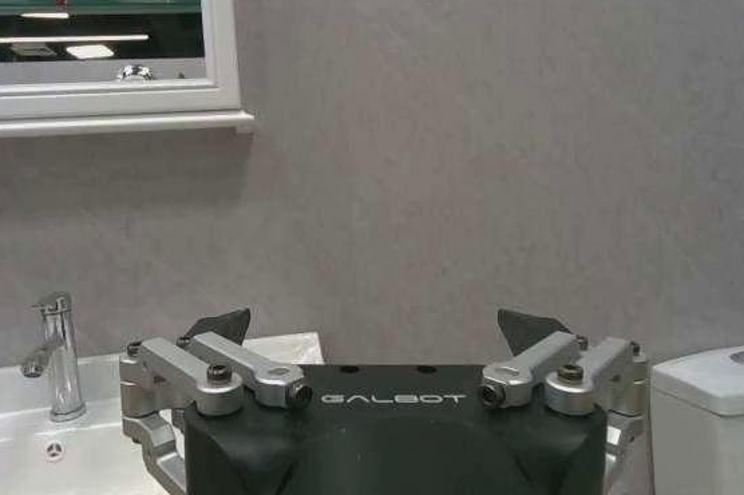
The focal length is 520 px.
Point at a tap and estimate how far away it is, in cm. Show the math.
Location: (59, 365)
Edges: (41, 302), (57, 421)
Span in pixels = sqrt((57 - 41)^2 + (421 - 302)^2) = 120 px
True span ≈ 19.0 cm
Distance = focal length * true span / span in pixels = 520 * 19.0 / 120 = 82.3 cm
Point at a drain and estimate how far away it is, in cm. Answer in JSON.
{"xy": [54, 450], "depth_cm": 75.2}
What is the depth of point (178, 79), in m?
0.827
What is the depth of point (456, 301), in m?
1.008
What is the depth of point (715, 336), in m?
1.114
